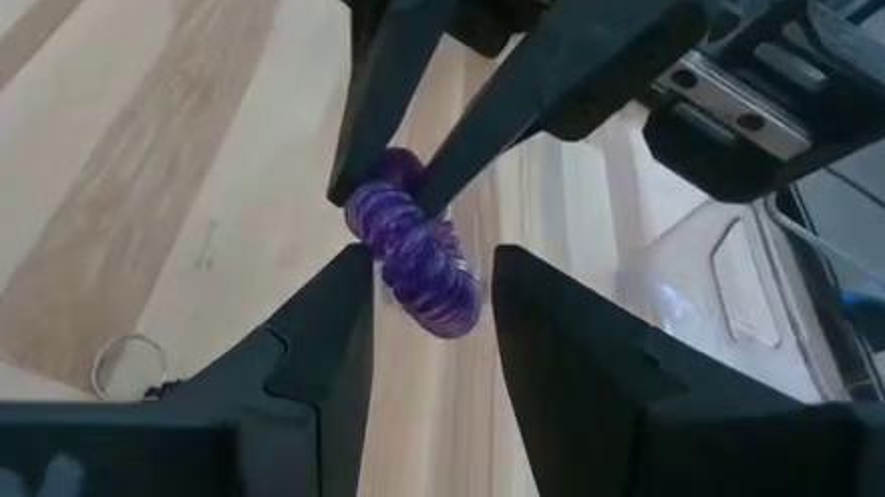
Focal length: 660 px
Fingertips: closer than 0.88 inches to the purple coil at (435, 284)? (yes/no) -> Yes
